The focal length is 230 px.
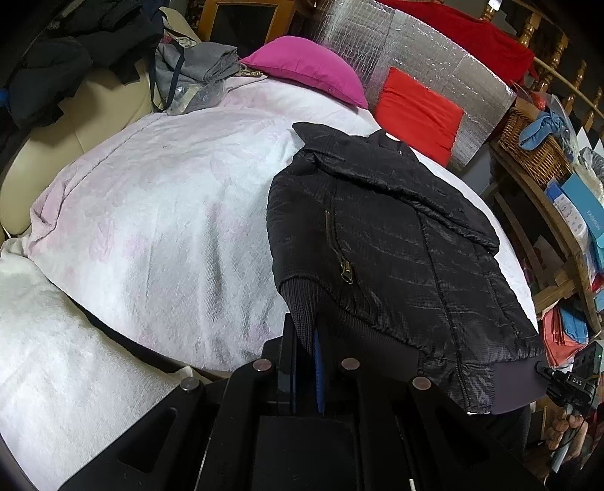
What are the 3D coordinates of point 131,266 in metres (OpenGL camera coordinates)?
(-0.185, -0.007, -0.203)

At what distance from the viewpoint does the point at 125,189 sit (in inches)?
10.17

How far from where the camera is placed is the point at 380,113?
730 millimetres

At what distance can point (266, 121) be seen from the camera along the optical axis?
477mm

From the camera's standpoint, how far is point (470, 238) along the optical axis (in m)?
0.383

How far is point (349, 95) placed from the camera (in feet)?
1.679

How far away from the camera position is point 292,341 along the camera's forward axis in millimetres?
95

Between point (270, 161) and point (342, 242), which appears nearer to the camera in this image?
point (342, 242)

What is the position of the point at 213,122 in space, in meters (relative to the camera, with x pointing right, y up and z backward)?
(-0.197, 0.306, -0.425)

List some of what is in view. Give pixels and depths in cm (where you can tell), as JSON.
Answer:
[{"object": "red cushion", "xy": [419, 113], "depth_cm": 72.3}, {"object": "white fleecy bedspread", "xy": [162, 212], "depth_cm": 25.2}, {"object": "wicker basket", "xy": [532, 147]}, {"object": "silver foil panel", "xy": [415, 49]}, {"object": "pink pillow", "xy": [310, 72], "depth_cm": 47.6}, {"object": "black quilted jacket", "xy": [385, 234], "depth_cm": 30.3}]

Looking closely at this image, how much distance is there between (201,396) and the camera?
0.062 m

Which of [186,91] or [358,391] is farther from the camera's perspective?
[186,91]

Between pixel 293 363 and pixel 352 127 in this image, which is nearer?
pixel 293 363

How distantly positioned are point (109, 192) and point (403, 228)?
1.492ft

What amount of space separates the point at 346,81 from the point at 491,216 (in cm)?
72.4

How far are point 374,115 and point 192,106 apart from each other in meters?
0.662

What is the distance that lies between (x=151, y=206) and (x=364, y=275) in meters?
0.279

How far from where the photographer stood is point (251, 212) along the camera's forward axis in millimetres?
283
